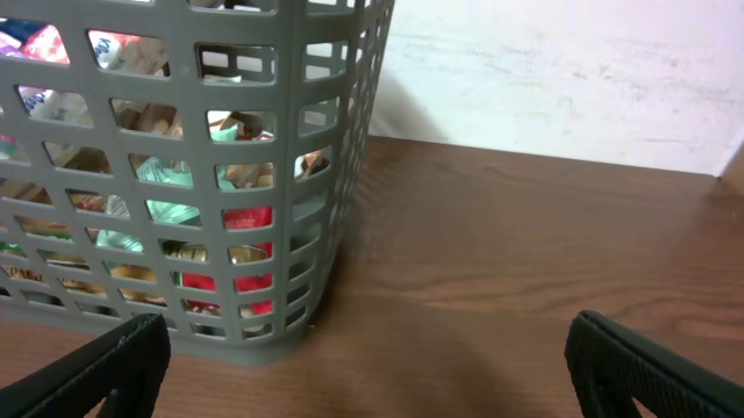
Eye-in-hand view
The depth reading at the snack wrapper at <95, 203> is 178 millimetres.
